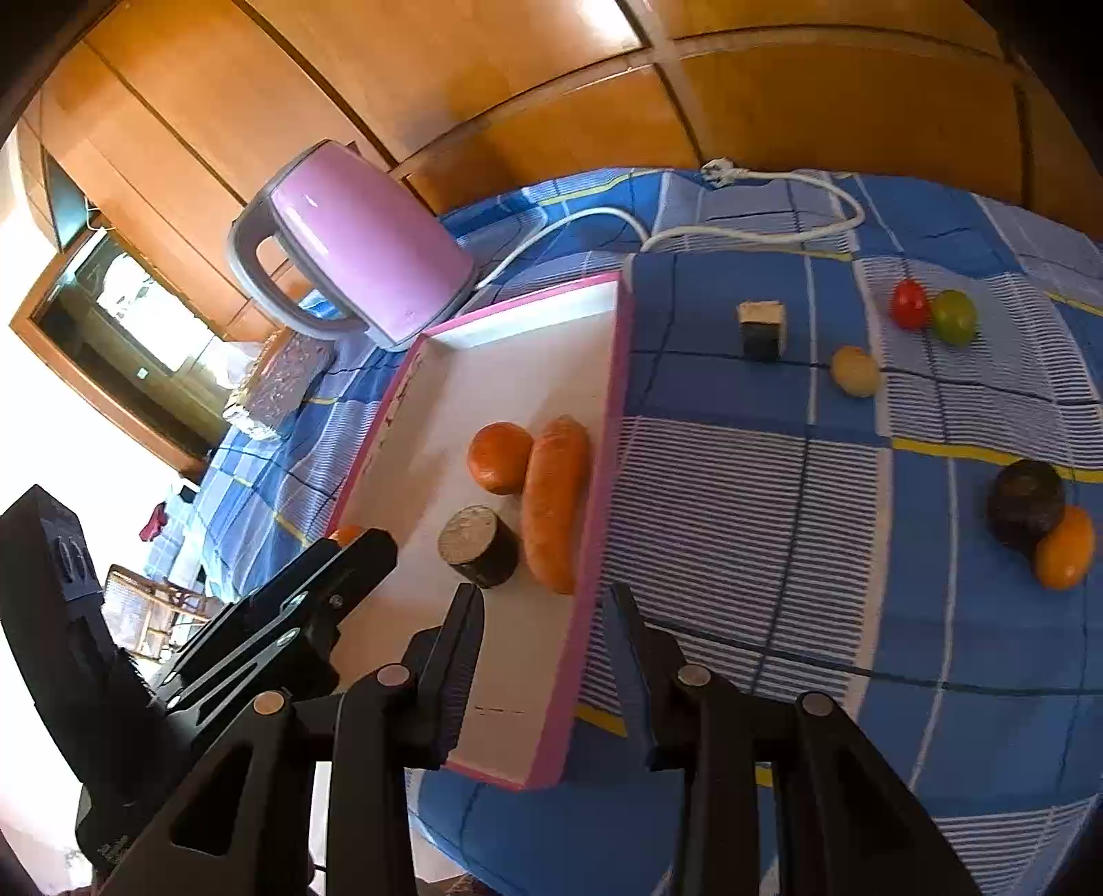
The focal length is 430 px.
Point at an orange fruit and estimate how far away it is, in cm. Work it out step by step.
Location: (500, 449)
Opposite edges: (490, 492), (506, 421)
Span in the image = √((506 − 490)² + (492 − 421)²) = 73 px
Actual span ≈ 3.8 cm
Depth = focal length × actual span / span in the image = 430 × 3.8 / 73 = 22.4 cm
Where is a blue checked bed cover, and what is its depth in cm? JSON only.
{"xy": [802, 530], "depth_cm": 15.6}
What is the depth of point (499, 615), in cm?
20.3
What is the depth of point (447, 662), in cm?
8.3
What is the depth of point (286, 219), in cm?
28.8
